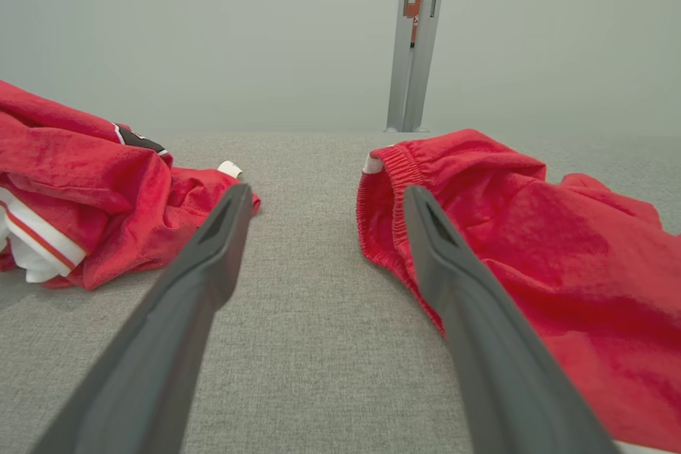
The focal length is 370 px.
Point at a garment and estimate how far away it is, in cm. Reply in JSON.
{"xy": [42, 191], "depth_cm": 21.0}
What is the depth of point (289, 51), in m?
0.711
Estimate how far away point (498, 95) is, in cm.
77.2
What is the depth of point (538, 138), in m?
0.457
